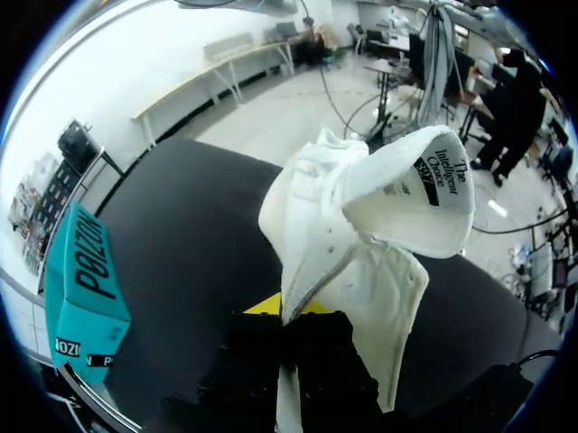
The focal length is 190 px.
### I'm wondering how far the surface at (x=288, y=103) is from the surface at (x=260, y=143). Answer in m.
0.92 metres.

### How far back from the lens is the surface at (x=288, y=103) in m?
2.13 metres.

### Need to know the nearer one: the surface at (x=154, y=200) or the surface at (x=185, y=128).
The surface at (x=154, y=200).

